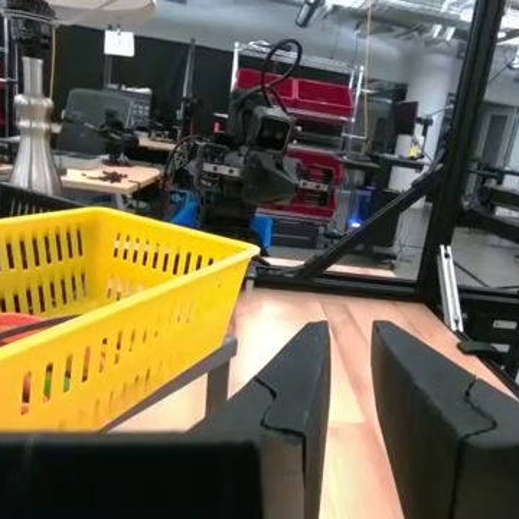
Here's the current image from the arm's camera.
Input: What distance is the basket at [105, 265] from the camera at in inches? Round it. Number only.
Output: 11
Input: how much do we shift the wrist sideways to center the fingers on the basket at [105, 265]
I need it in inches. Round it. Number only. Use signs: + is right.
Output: -5
